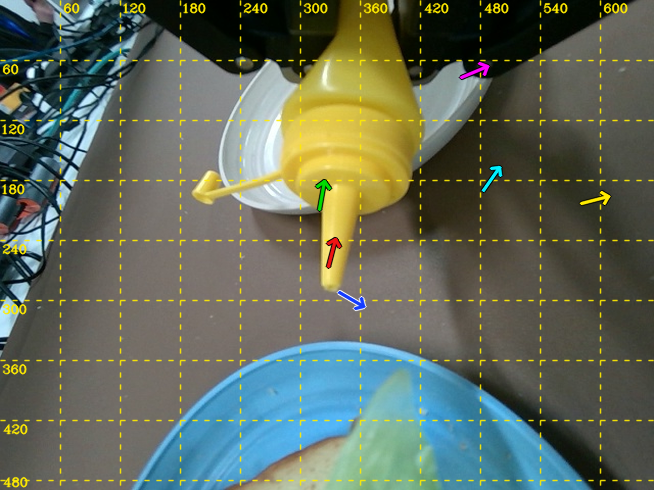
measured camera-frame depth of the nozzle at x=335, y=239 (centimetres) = 10.5
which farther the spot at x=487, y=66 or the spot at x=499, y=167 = spot at x=499, y=167
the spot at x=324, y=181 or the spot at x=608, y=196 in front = spot at x=324, y=181
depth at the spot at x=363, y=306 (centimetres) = 19.2
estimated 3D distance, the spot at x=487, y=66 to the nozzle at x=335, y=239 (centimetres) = 6.6
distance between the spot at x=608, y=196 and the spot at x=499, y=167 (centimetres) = 4.7
